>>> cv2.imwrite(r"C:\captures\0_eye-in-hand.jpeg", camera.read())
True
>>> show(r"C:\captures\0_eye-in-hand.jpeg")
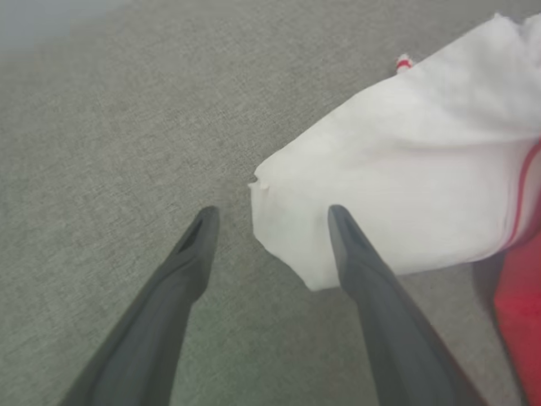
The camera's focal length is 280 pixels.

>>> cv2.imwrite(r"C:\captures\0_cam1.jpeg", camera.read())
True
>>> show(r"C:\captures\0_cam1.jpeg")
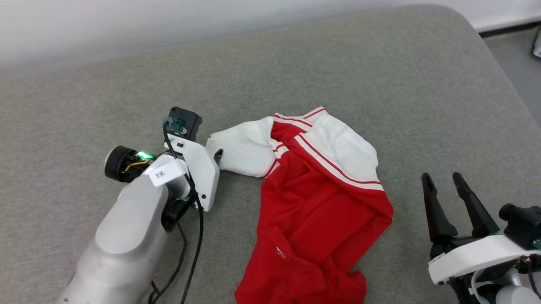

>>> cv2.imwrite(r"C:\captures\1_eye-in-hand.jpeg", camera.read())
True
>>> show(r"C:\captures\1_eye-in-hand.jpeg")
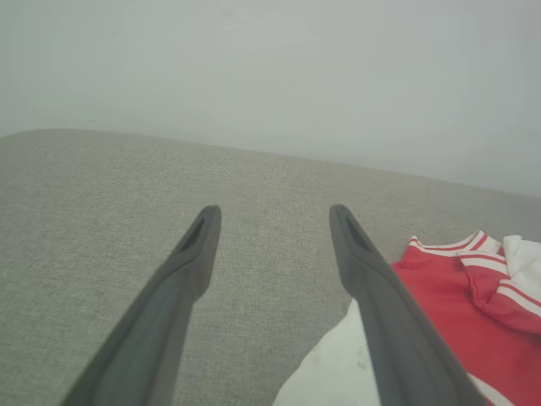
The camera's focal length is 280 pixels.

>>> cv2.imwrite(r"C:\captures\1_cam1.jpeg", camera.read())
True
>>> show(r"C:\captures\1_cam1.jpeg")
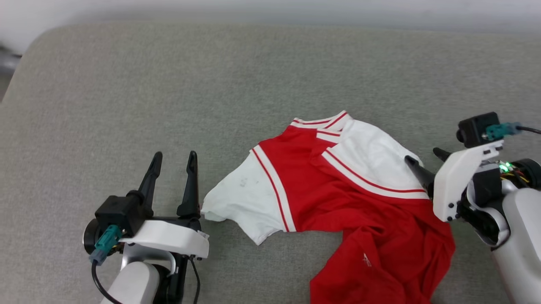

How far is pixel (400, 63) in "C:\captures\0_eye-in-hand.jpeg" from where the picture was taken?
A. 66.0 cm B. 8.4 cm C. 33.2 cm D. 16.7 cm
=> D. 16.7 cm
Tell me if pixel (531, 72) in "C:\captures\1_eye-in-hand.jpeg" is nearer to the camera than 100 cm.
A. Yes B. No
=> A. Yes
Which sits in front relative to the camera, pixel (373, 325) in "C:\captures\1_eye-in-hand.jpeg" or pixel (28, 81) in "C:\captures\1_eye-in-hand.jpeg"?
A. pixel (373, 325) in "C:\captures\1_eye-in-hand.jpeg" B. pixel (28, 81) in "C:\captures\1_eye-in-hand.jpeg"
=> A. pixel (373, 325) in "C:\captures\1_eye-in-hand.jpeg"
